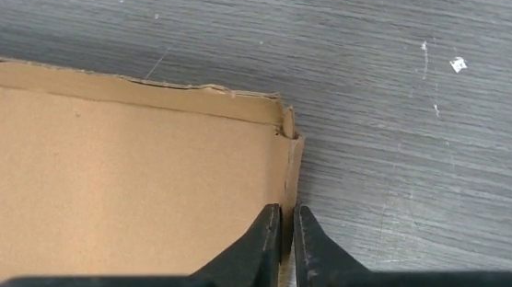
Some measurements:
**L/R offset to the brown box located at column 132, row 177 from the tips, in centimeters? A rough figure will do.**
9 cm left

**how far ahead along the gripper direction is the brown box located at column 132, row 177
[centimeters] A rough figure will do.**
4 cm

